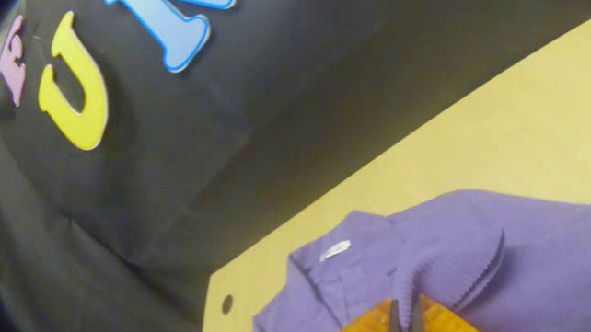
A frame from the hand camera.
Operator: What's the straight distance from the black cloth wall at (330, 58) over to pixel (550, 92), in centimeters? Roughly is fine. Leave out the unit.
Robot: 32
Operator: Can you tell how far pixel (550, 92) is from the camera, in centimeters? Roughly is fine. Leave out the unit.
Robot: 27
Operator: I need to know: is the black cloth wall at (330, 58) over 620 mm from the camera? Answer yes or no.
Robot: no
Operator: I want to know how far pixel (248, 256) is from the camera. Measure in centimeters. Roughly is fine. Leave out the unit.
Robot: 67
